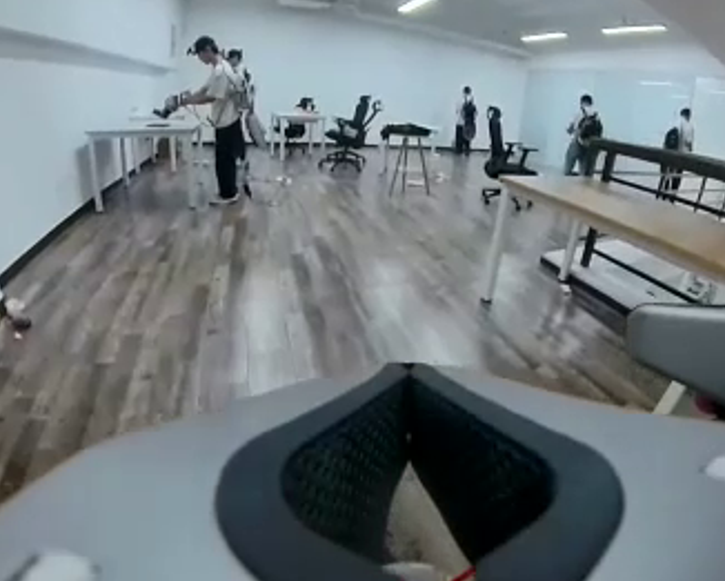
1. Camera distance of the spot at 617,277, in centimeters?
192.8
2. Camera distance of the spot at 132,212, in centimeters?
273.3
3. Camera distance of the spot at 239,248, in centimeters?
233.0
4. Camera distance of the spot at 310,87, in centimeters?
531.9
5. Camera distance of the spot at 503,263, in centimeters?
231.7
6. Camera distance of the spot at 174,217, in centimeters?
272.8
